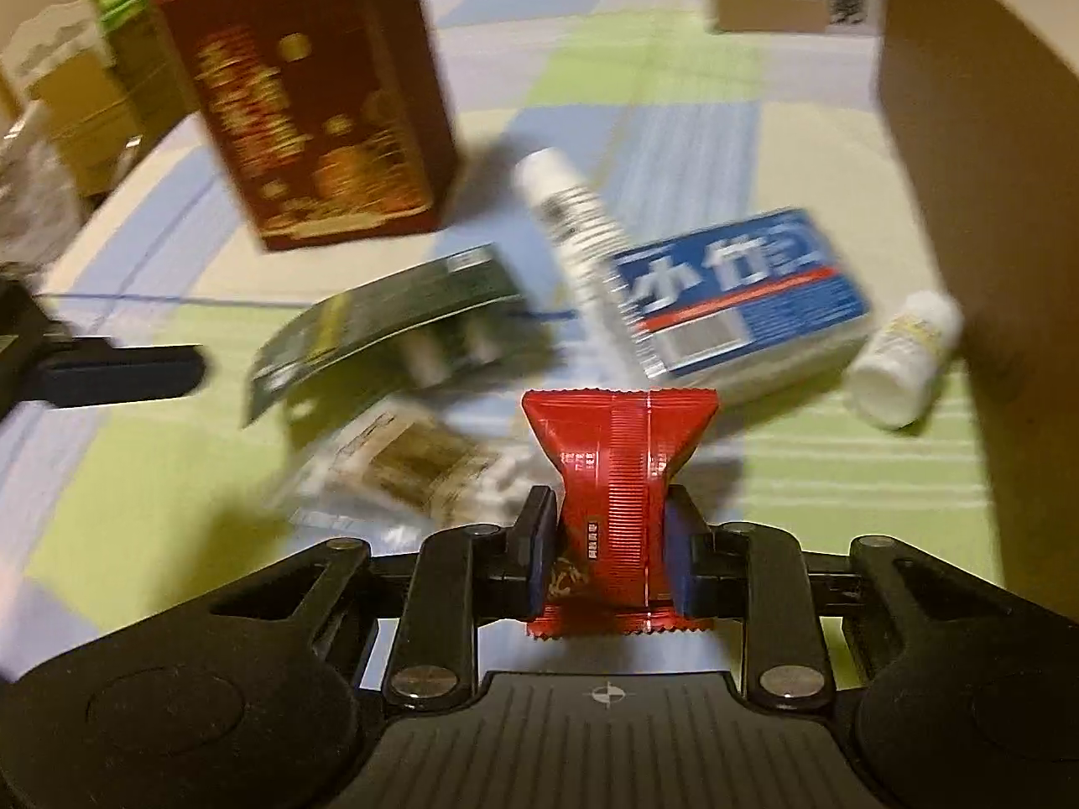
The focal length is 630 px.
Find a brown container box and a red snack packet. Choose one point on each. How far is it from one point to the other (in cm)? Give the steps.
Brown container box: pixel (294, 18), depth ≈ 20.8 cm
Red snack packet: pixel (616, 446), depth ≈ 14.2 cm
Gap in the image plane ≈ 20.4 cm
Depth gap = 20.8 − 14.2 = 6.6 cm
Distance = √(gap in the image plane² + depth gap²) = √(20.4² + 6.6²) = 21.4 cm
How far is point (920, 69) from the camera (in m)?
0.245
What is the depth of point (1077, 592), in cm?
10.8
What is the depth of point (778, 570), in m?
0.083
